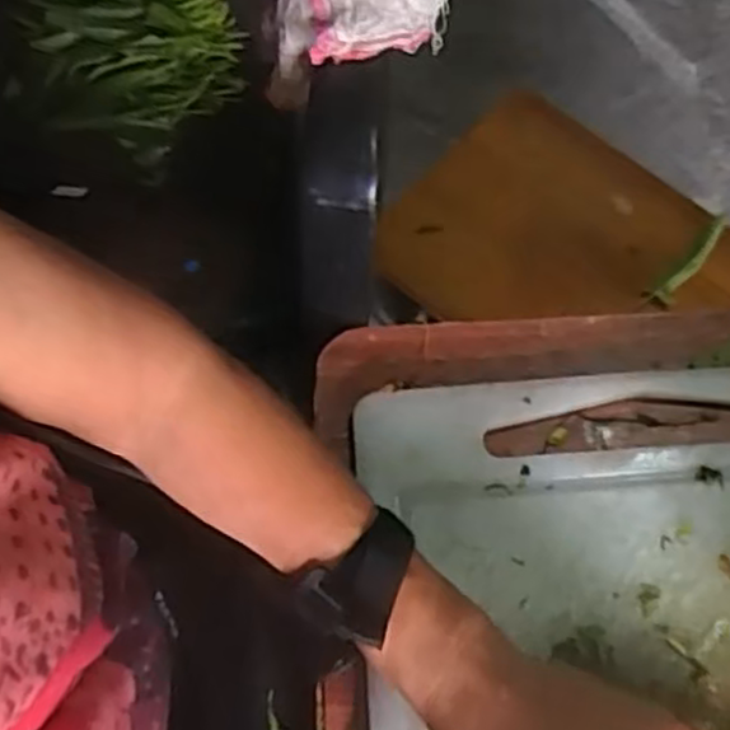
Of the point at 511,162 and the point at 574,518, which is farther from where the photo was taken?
the point at 511,162

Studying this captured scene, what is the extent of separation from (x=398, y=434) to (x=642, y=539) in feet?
0.484

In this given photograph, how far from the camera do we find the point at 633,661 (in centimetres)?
47.5

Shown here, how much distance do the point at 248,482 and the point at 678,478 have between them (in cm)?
25.2

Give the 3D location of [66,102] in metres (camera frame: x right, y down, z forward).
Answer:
(-0.222, -0.196, 0.685)

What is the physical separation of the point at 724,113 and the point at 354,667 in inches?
35.93

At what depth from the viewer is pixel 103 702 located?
0.358m

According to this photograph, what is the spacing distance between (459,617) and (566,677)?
0.185ft

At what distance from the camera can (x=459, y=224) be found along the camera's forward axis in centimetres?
83.2

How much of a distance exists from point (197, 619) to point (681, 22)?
3.362ft

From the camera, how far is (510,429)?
21.06 inches

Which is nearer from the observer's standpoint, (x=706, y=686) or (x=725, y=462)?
(x=706, y=686)

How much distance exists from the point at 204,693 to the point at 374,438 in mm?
162

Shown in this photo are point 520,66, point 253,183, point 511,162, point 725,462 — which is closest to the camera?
point 725,462

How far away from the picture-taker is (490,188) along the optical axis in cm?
83.3

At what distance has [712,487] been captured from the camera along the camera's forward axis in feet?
1.673

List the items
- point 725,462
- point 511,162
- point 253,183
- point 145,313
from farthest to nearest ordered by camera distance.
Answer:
point 511,162
point 253,183
point 725,462
point 145,313

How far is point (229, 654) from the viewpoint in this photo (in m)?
0.486

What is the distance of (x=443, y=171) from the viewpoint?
0.835 m

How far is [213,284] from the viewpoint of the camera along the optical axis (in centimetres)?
62.1

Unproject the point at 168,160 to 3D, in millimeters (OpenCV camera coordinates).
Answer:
(-144, -150, 674)

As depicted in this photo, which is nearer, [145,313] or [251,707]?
[145,313]

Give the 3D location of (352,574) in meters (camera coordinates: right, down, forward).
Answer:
(-0.005, 0.094, 0.413)
